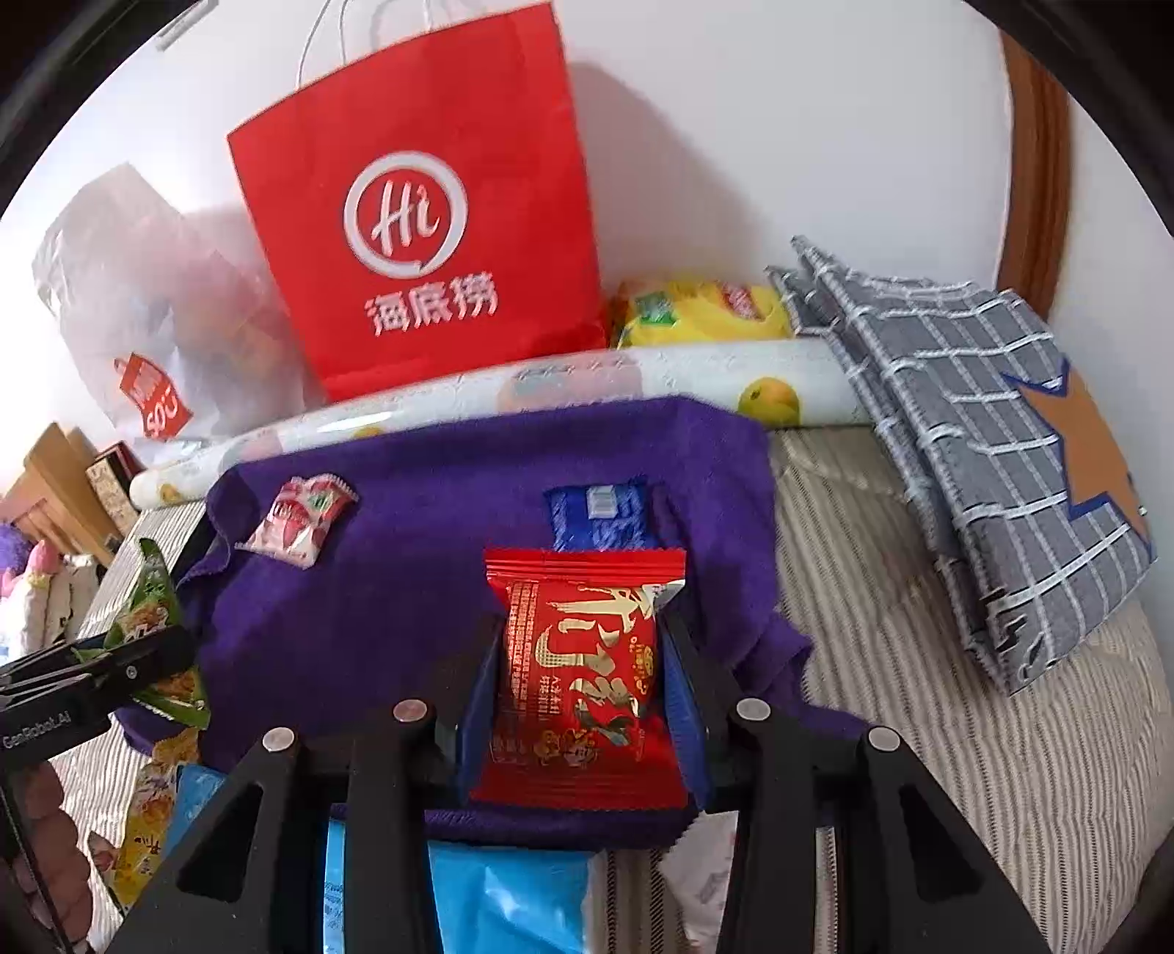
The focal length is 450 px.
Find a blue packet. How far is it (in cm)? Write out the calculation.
Pixel: (601, 514)
Edge pixels: (551, 524), (647, 512)
Size in the image = √((647 - 551)² + (524 - 512)²) = 97 px
Real size ≈ 4.5 cm
Distance = focal length · real size / size in the image = 450 · 4.5 / 97 = 20.9 cm
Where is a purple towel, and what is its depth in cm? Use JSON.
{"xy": [303, 650], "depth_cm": 19.3}
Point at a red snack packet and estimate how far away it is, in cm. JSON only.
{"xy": [580, 733], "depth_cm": 9.4}
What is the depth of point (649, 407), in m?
0.239
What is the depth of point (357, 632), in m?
0.197
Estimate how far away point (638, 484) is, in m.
0.226
